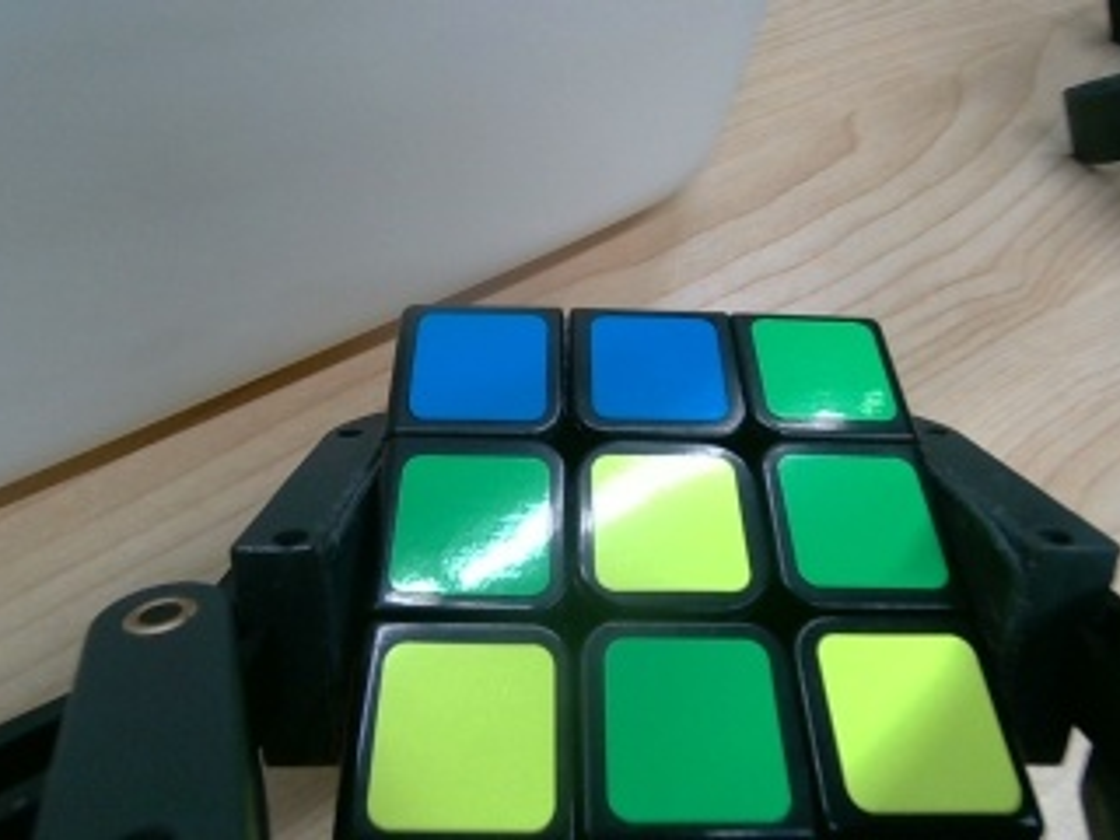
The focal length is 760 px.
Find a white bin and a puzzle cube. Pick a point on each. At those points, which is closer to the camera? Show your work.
White bin: pixel (166, 194), depth ≈ 10.4 cm
Puzzle cube: pixel (656, 579), depth ≈ 7.5 cm
Compare the depths: 7.5 < 10.4
Closer to the camera: puzzle cube
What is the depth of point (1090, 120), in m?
0.220
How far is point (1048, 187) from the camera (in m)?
0.225
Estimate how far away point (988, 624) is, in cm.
7.2
